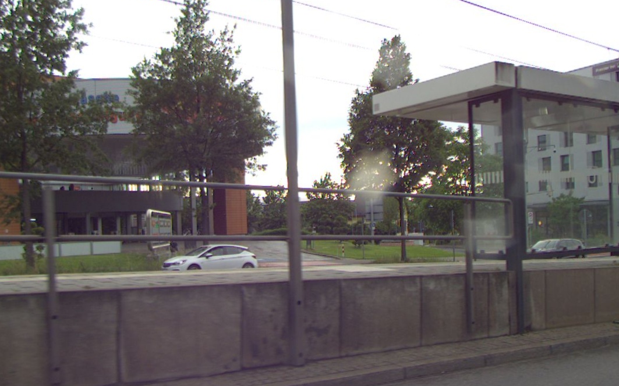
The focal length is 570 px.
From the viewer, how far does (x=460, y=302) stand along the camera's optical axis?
722cm

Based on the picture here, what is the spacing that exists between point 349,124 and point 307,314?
31142 millimetres

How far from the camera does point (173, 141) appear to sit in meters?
25.9

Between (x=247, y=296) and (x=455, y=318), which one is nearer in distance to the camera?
(x=247, y=296)

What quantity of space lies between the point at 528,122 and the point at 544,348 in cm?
579

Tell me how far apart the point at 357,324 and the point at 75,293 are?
120 inches

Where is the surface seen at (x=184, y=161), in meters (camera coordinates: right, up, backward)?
(-6.79, 1.62, -30.75)

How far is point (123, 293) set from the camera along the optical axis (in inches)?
187

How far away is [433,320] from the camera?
698 centimetres

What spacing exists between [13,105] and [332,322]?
65.9 feet

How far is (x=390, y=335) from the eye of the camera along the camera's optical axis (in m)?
6.51

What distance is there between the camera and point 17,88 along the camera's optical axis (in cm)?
2172

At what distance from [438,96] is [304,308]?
164 inches

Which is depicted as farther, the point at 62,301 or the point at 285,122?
the point at 285,122

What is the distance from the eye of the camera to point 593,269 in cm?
900

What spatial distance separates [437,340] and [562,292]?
2.71 metres

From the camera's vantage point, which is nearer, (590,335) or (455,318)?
(455,318)

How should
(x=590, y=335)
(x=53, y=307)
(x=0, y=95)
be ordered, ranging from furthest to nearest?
1. (x=0, y=95)
2. (x=590, y=335)
3. (x=53, y=307)

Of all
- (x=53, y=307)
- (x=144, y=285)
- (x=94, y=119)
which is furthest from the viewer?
(x=94, y=119)

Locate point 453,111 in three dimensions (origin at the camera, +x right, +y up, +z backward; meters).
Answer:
(2.40, 1.31, -10.07)

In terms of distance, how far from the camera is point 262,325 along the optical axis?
217 inches

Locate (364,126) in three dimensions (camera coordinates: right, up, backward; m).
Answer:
(3.27, 3.86, -35.73)

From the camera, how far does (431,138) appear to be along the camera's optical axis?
119ft
